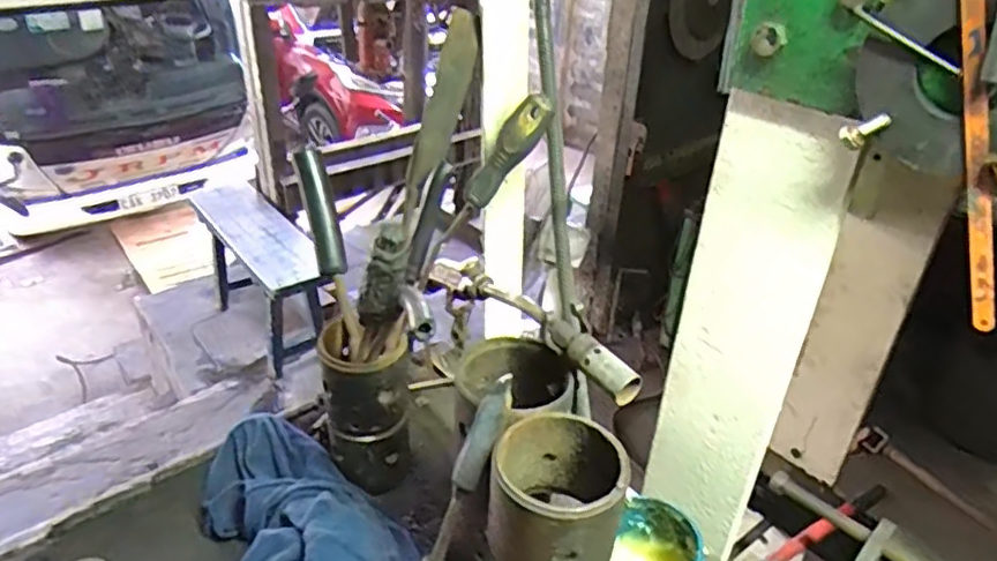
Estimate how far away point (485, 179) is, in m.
0.581
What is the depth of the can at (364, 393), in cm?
67.8
